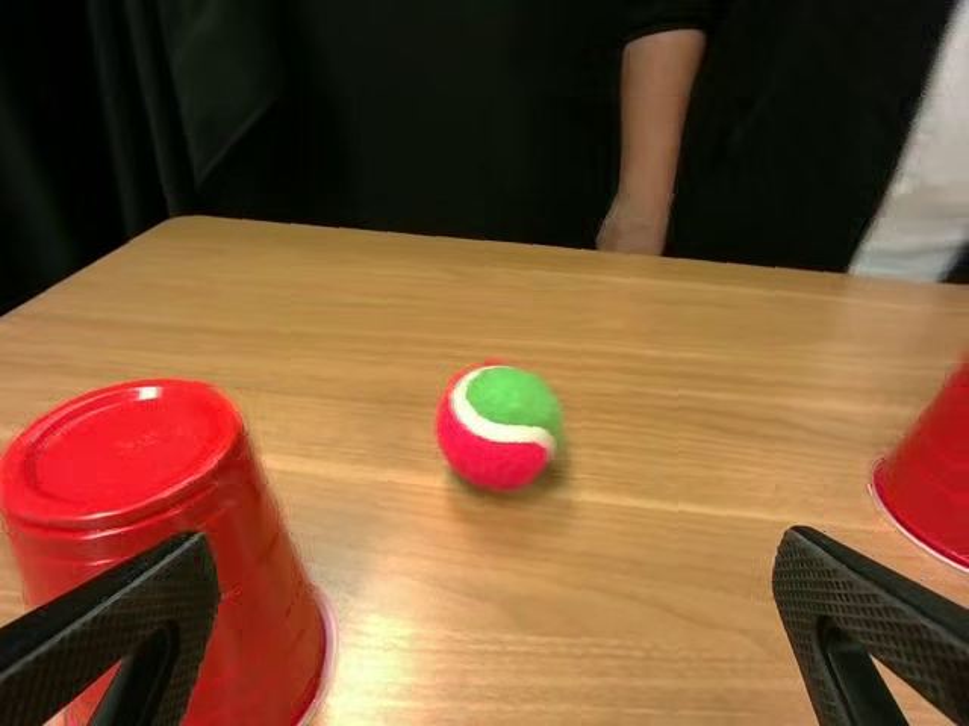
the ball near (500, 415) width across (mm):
61
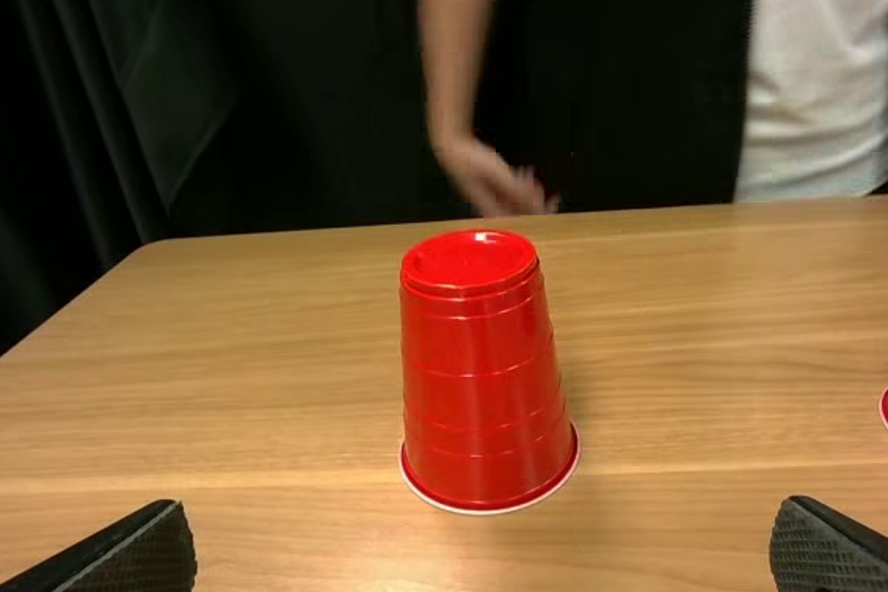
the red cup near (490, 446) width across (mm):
72
